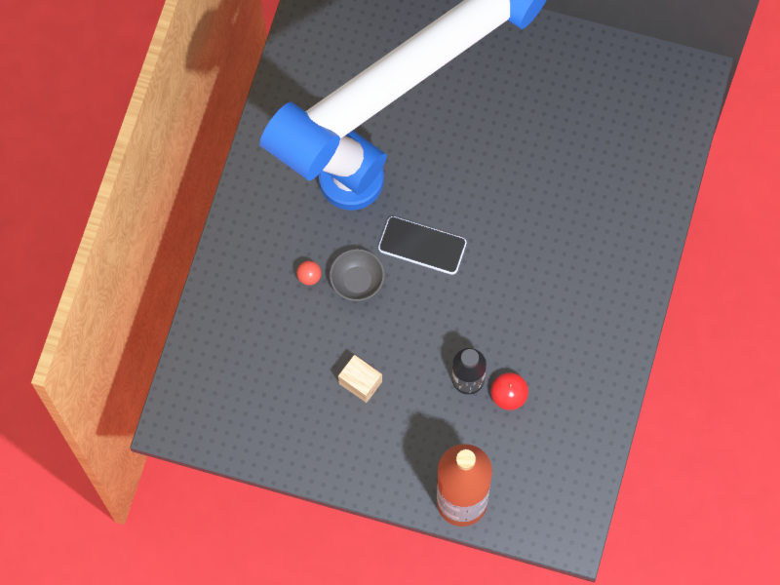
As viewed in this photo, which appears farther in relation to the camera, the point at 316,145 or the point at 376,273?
the point at 376,273

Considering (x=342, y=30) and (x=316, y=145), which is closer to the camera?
(x=316, y=145)

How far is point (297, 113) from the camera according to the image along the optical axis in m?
3.601

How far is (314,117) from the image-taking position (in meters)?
3.607

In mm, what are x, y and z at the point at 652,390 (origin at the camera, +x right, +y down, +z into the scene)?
(548, 204, 4685)

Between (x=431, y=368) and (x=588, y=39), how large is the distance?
2.273 feet

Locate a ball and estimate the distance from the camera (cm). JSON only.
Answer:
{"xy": [309, 273], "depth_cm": 396.0}

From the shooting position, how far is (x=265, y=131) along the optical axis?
11.795 feet

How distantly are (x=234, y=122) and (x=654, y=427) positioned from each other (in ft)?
3.520

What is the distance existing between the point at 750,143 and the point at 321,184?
123.2cm

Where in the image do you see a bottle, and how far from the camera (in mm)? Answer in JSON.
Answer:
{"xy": [463, 485], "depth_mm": 3619}

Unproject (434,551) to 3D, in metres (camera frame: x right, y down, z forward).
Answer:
(0.091, 0.528, 4.586)

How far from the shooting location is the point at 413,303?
3.985 m

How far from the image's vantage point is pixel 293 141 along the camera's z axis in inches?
141.04

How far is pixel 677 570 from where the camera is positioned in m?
4.568

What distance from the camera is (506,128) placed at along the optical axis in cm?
408.5

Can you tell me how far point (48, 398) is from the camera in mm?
3672

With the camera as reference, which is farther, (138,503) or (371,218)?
(138,503)

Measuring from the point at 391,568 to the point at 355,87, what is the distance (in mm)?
1299
